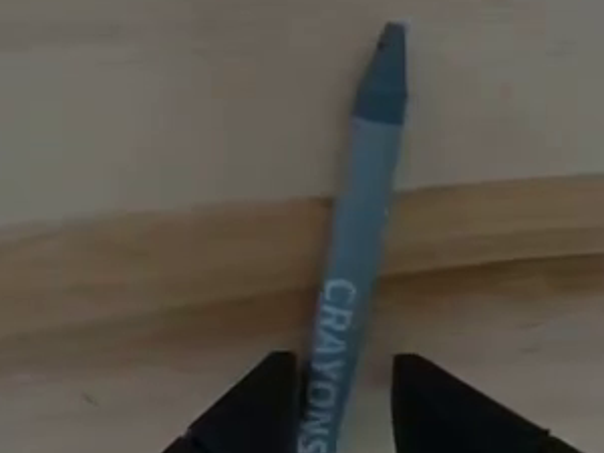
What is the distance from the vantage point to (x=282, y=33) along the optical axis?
99 mm

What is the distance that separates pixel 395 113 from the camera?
0.099m

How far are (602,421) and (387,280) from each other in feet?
0.165

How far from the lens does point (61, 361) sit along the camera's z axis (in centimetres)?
11.1

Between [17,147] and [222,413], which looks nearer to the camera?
[222,413]

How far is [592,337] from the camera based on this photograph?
114mm

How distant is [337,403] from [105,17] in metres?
0.071

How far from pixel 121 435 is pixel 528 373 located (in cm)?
7.4

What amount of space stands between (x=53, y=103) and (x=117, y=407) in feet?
0.174

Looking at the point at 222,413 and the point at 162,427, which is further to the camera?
the point at 162,427

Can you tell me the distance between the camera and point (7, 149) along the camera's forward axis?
0.333ft

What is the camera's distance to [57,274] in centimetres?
10.7

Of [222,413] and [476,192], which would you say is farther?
[476,192]

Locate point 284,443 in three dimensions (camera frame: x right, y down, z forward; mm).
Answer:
(-2, 29, 84)

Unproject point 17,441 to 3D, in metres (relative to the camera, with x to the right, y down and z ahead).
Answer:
(-0.052, 0.039, 0.114)

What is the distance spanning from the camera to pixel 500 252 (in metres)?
0.109

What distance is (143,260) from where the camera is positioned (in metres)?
0.107

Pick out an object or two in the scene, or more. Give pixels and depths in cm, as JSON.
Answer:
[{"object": "short grey-blue wax crayon", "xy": [345, 288], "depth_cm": 10.5}]
